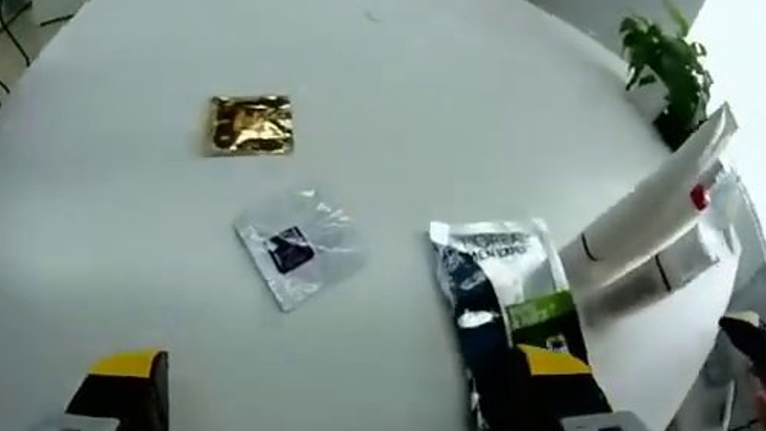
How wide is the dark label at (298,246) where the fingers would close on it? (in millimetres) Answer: 23
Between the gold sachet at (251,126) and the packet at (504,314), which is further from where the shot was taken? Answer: gold sachet
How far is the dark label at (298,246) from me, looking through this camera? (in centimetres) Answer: 18.4
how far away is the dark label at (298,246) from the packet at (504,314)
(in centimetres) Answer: 13.8
